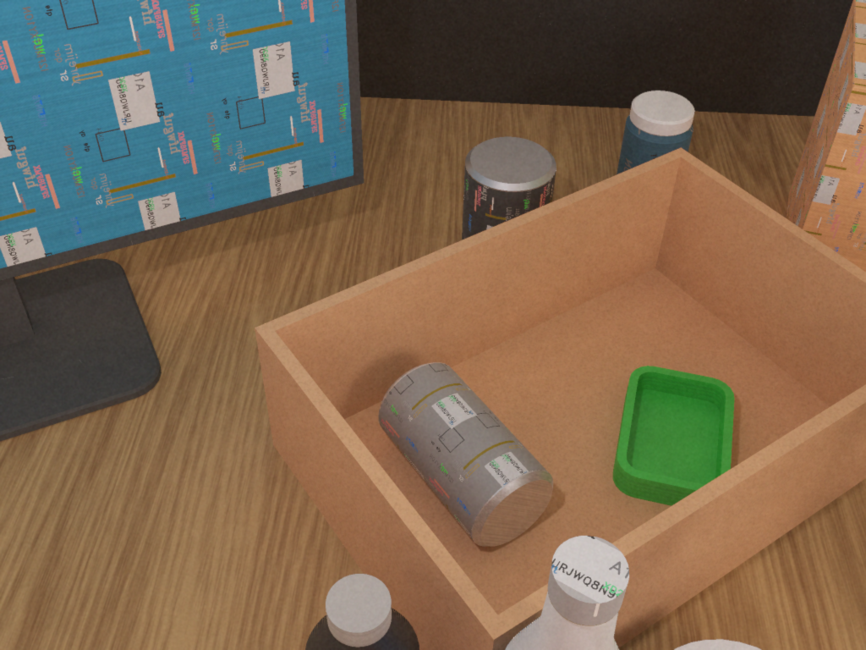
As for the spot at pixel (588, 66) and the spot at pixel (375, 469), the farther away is the spot at pixel (588, 66).
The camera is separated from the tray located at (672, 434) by 71.6 cm.
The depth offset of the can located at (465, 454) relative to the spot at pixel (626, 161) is -26.6 cm.
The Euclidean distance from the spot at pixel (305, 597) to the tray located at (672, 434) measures 29.0 cm.
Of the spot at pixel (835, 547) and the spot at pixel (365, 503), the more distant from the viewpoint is the spot at pixel (835, 547).
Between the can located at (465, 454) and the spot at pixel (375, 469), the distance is 9.4 cm.
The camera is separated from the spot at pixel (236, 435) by 71.8 cm.
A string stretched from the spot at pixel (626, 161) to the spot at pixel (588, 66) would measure 17.4 cm.
